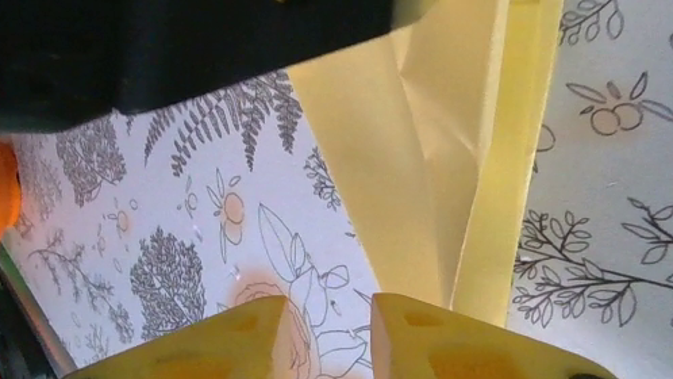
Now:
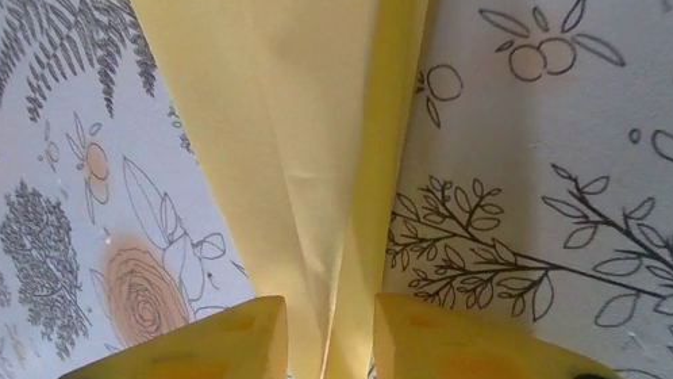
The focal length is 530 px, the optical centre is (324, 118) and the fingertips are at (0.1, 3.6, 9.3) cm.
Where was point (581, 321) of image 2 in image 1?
[660, 324]
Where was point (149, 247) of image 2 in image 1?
[277, 280]
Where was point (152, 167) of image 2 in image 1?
[285, 211]
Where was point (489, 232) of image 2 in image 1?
[580, 253]
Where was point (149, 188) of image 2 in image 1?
[281, 230]
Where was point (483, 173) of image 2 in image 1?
[573, 207]
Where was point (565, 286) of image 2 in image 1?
[645, 295]
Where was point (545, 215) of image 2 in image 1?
[625, 238]
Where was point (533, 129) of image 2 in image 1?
[611, 171]
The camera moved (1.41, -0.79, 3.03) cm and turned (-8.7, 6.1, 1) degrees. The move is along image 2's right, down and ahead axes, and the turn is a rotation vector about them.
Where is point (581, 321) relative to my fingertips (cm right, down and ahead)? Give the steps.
Same point in image 1: (660, 324)
Lens distortion: small
Without the rotation = (660, 324) rotated by (8.7, -6.1, -1) degrees = (576, 222)
Disparity in y = 222 - 321 = -99 px
Pixels from centre = 222 - 118 = 104 px
Depth = (focal length * move down - pixels from centre * move ahead) / disparity = (530 * (-0.79) - 104 * 3.03) / (-99) = (-418.7 - 315.12) / (-99) = -733.82 / (-99) = 7.4 cm
Right of the camera = (x - centre x) * depth / focal length = (581 - 324) * 7.4 / 530 = 3.6 cm
Down from the camera = (y - centre y) * depth / focal length = (321 - 118) * 7.4 / 530 = 2.8 cm
Offset = (right, down, depth) - fingertips = (3.6, 2.8, 7.4) - (0.1, 3.6, 9.3) = (3.5, -0.8, -1.9) cm
Between the fingers? maybe
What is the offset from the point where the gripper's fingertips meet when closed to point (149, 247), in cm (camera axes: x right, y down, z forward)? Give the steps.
Same point in image 1: (277, 280)
Lens distortion: small
Without the rotation = (277, 280) rotated by (8.7, -6.1, -1) degrees = (224, 198)
Disparity in x = 224 - 149 = 75 px
Pixels from centre = 224 - 324 = -100 px
Depth = (focal length * move right - pixels from centre * move ahead) / disparity = (530 * 1.41 - (-100) * 3.03) / 75 = (747.3 - (-303)) / 75 = 1050.3 / 75 = 14.0 cm
Right of the camera = (x - centre x) * depth / focal length = (149 - 324) * 14.0 / 530 = -4.6 cm
Down from the camera = (y - centre y) * depth / focal length = (247 - 118) * 14.0 / 530 = 3.4 cm
Offset = (right, down, depth) - fingertips = (-4.6, 3.4, 14.0) - (0.1, 3.6, 9.3) = (-4.7, -0.2, 4.7) cm
Between the fingers? no
